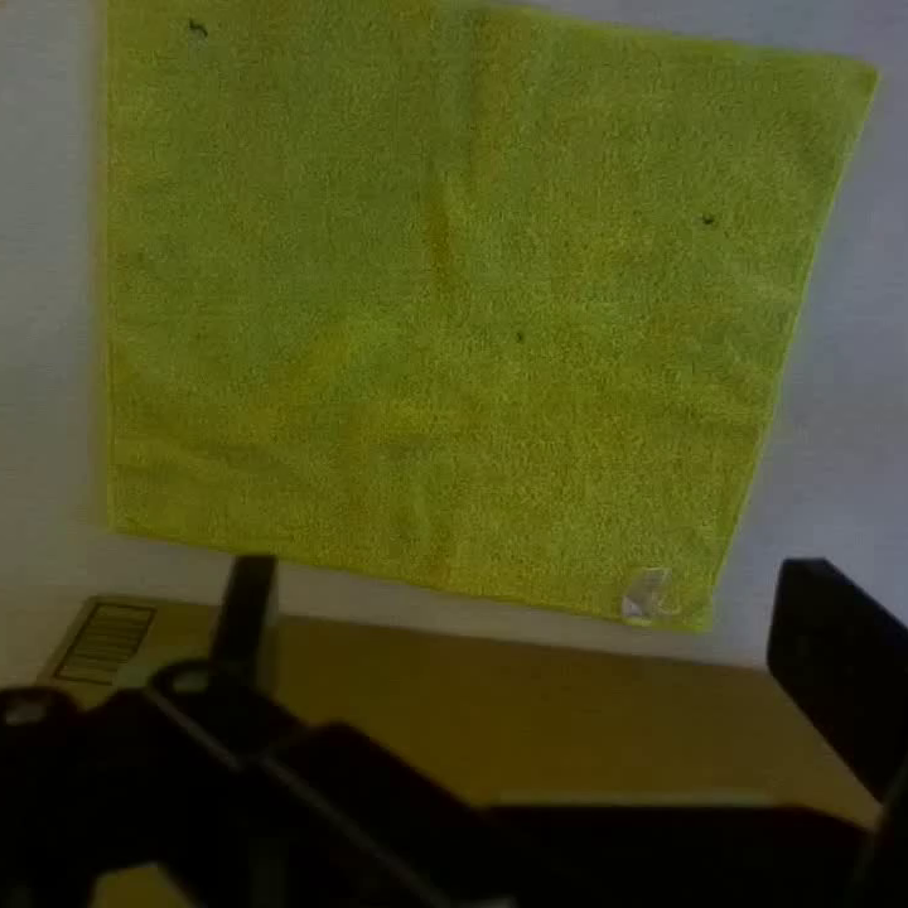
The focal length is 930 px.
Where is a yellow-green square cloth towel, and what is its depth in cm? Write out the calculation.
Location: (469, 206)
Endpoints: (105, 241), (785, 347)
Size in the image = √((785 - 105)² + (347 - 241)²) = 688 px
Real size ≈ 36.4 cm
Distance = focal length × real size / size in the image = 930 × 36.4 / 688 = 49.2 cm
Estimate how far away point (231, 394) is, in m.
0.525
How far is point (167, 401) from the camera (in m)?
0.531
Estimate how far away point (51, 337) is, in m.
0.520
